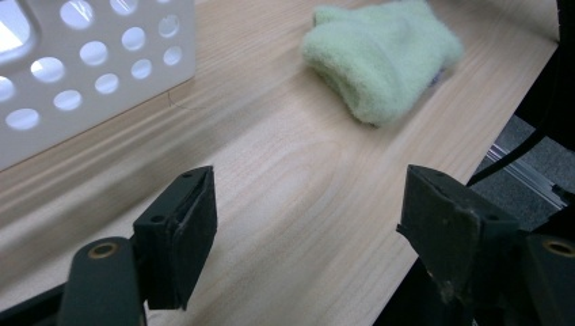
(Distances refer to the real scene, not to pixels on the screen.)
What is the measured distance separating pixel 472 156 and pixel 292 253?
0.123 meters

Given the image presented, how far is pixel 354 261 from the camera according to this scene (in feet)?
0.406

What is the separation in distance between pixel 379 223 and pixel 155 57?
4.81 inches

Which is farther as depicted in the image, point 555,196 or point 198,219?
point 555,196

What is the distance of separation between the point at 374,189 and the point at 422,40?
4.05 inches

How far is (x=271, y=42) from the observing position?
7.19 inches

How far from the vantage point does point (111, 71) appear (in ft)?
0.372

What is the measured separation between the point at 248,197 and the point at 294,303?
1.82 inches

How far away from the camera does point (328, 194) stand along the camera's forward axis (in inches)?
5.40

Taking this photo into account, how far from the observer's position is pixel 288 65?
0.175 m

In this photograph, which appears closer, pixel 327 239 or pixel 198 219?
pixel 198 219

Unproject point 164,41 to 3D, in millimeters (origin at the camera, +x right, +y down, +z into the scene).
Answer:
(-51, -50, 121)

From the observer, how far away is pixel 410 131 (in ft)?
0.556

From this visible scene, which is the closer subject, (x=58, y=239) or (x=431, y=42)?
(x=58, y=239)

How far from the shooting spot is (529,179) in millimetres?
1045

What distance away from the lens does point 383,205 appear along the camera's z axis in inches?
5.53

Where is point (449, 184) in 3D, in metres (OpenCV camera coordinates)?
(0.044, 0.006, 0.080)
